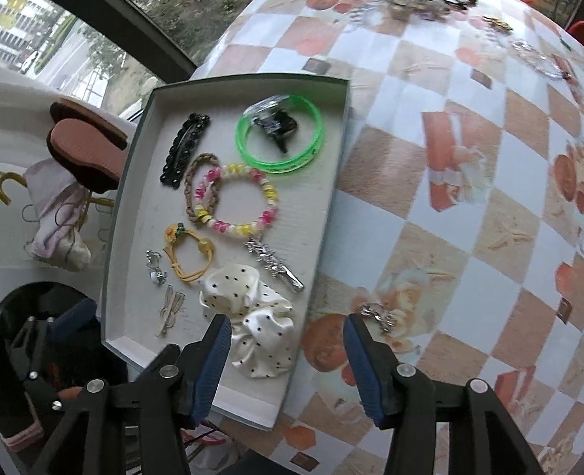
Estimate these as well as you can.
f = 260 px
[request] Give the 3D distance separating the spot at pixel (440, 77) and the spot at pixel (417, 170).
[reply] Close to 11.4 centimeters.
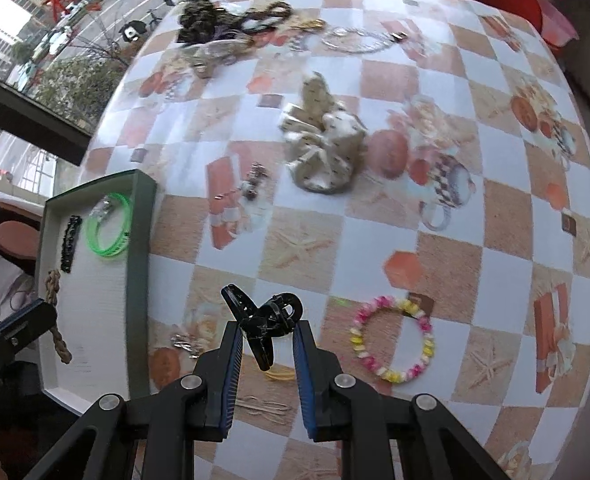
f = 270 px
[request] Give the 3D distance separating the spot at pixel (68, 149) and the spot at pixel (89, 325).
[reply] Close to 66.2 centimeters.
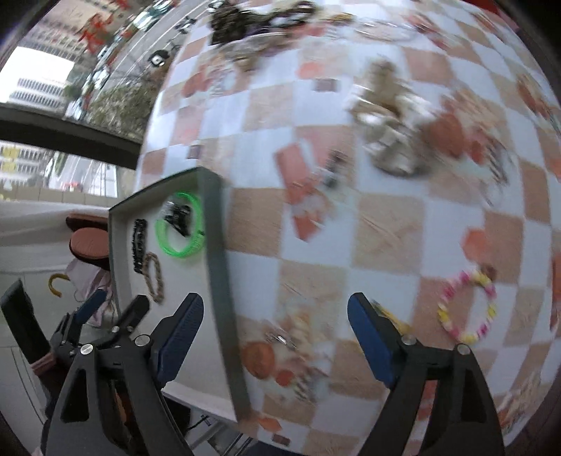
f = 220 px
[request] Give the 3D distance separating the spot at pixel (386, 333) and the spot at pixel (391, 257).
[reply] Close to 10.5 centimeters.
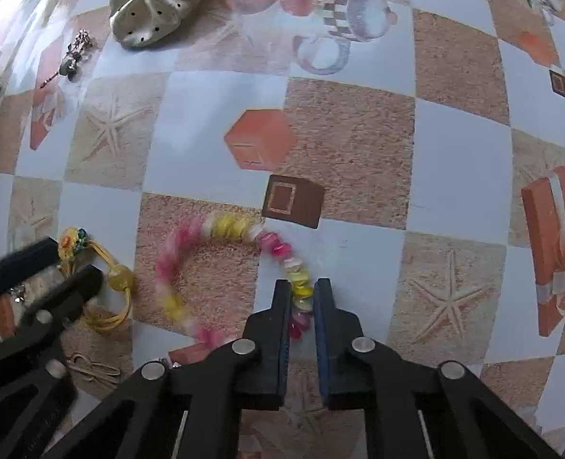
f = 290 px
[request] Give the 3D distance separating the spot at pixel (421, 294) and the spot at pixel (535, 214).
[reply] Close to 8.4 centimeters.
